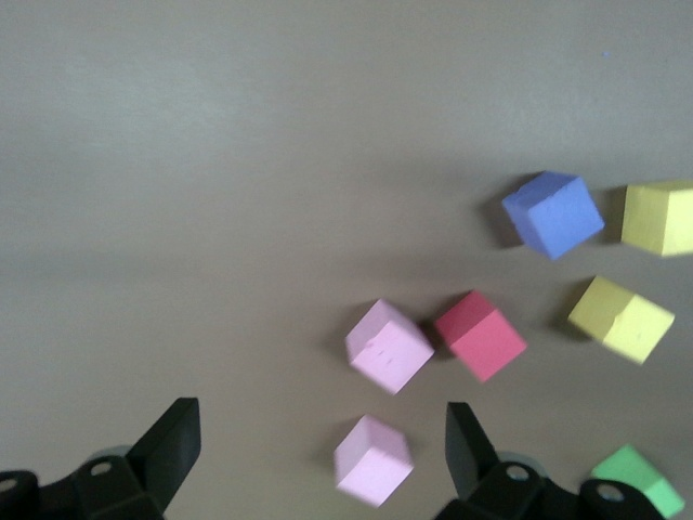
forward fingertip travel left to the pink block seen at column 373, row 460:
29 centimeters.
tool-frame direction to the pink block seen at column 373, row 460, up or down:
Down.
